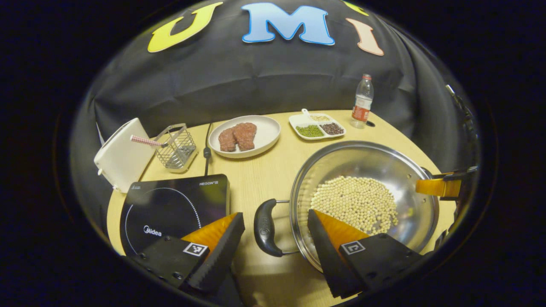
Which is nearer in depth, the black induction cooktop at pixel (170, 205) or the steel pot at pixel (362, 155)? The black induction cooktop is nearer the lens.
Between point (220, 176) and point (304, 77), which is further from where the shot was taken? Farther: point (304, 77)
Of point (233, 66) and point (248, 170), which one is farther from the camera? Point (233, 66), by depth.
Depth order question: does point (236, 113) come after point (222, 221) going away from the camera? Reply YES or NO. YES
